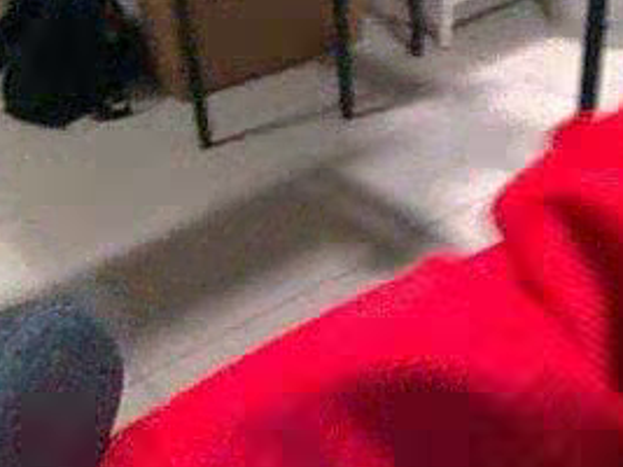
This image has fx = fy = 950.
In camera coordinates, point [341, 388] has a depth of 90 mm.
Relative to the camera, point [33, 400] sits at a depth of 81 mm.
The distance from the camera to point [596, 295] comes out to 92 mm.
A string stretched from point [33, 400] to point [614, 159] would measure 61 mm.
